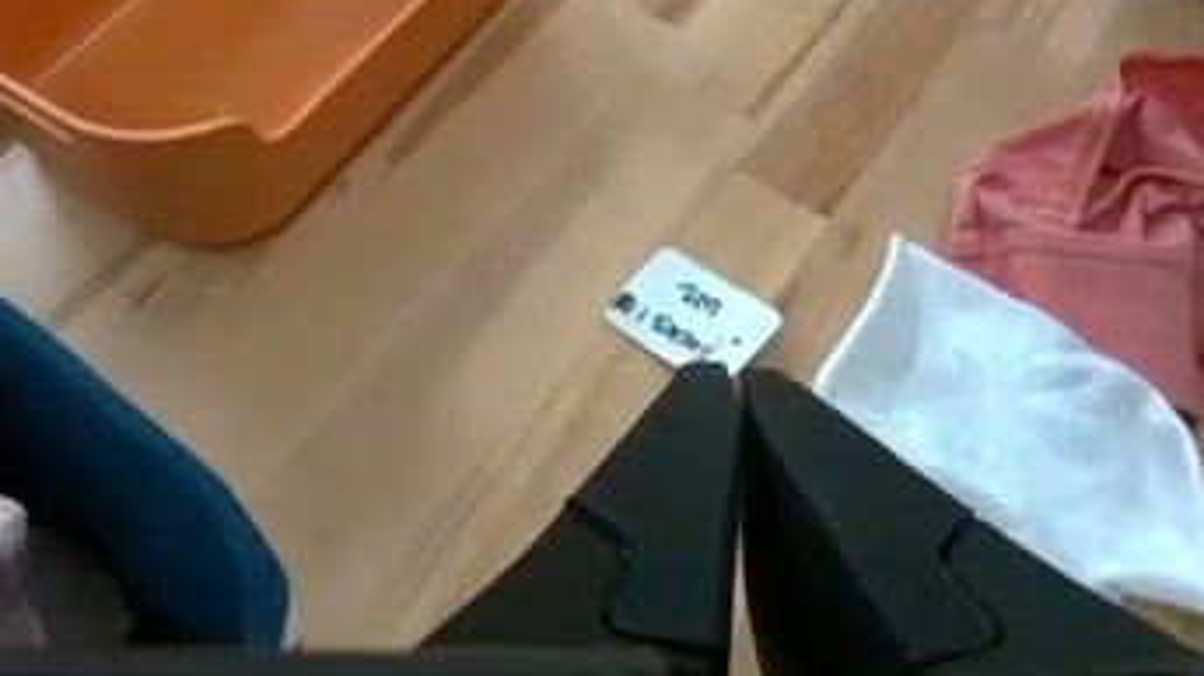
How wide is the paper tag, so I know how far to open the claw? Answer in mm. -> 49
Please tell me the depth of the white cloth as seen from the camera. Answer in mm. -> 333
Give the 3D distance separating the paper tag near (694, 313) and the white cloth near (1076, 453). Answer in mm. -> 123
